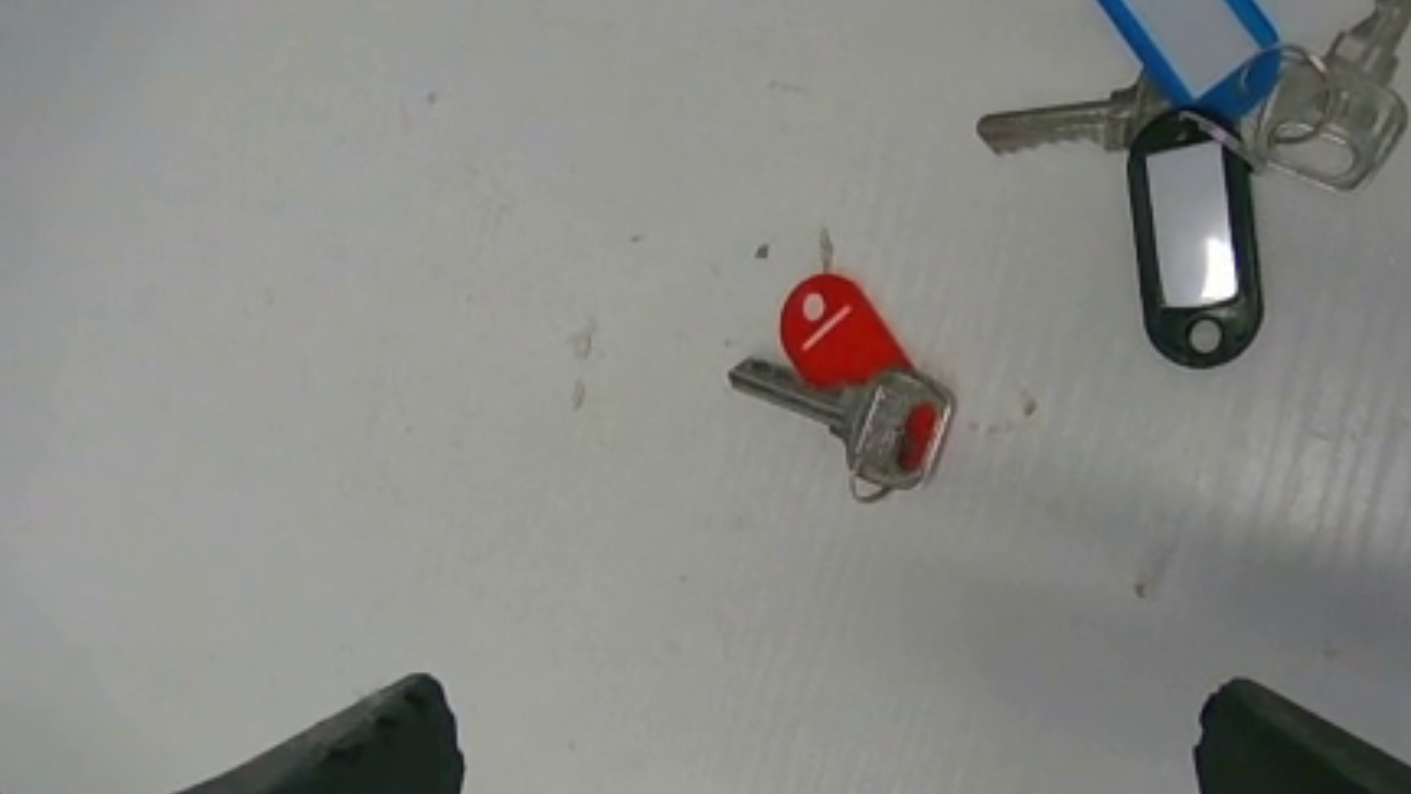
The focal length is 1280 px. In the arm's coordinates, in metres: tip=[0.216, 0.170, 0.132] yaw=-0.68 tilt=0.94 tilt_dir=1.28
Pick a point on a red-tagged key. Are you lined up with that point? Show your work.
Red-tagged key: at (831, 331)
Spot straight below the gripper: (1104, 620)
Offset right in the image: about -0.060 m
Offset up in the image: about 0.061 m
Image right, in the arm's axes = (cos(yaw), sin(yaw)) = (cos(-0.68), sin(-0.68)) = (0.778, -0.629)
Image up, in the arm's axes = (-sin(yaw), cos(yaw)) = (0.629, 0.778)
Move = offset right * image right + offset up * image up = -0.060 * (0.778, -0.629) + 0.061 * (0.629, 0.778) = (-0.008, 0.085) m
Target = tip + move = (0.216, 0.170) + (-0.008, 0.085) = (0.208, 0.255) m
Length of the move = sqrt((-0.008)^2 + 0.085^2) = 0.085 m
Lined up (within 0.02 m)? 0.085 >= 0.02, so no
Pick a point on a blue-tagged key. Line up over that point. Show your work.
Blue-tagged key: at (1197, 27)
Spot straight below the gripper: (1104, 620)
Offset right in the image: about 0.018 m
Offset up in the image: about 0.113 m
Image right, in the arm's axes = (cos(yaw), sin(yaw)) = (cos(-0.68), sin(-0.68)) = (0.778, -0.629)
Image up, in the arm's axes = (-sin(yaw), cos(yaw)) = (0.629, 0.778)
Move = offset right * image right + offset up * image up = 0.018 * (0.778, -0.629) + 0.113 * (0.629, 0.778) = (0.085, 0.077) m
Target = tip + move = (0.216, 0.170) + (0.085, 0.077) = (0.301, 0.247) m
Length of the move = sqrt(0.085^2 + 0.077^2) = 0.115 m
Lined up before moving (within 0.02 m)? 0.115 >= 0.02, so no
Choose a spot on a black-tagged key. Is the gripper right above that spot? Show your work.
Black-tagged key: at (1197, 223)
Spot straight below the gripper: (1104, 620)
Offset right in the image: about 0.019 m
Offset up in the image: about 0.076 m
Image right, in the arm's axes = (cos(yaw), sin(yaw)) = (cos(-0.68), sin(-0.68)) = (0.778, -0.629)
Image up, in the arm's axes = (-sin(yaw), cos(yaw)) = (0.629, 0.778)
Move = offset right * image right + offset up * image up = 0.019 * (0.778, -0.629) + 0.076 * (0.629, 0.778) = (0.063, 0.047) m
Target = tip + move = (0.216, 0.170) + (0.063, 0.047) = (0.279, 0.217) m
Length of the move = sqrt(0.063^2 + 0.047^2) = 0.079 m
Lined up (within 0.02 m)? 0.079 >= 0.02, so no
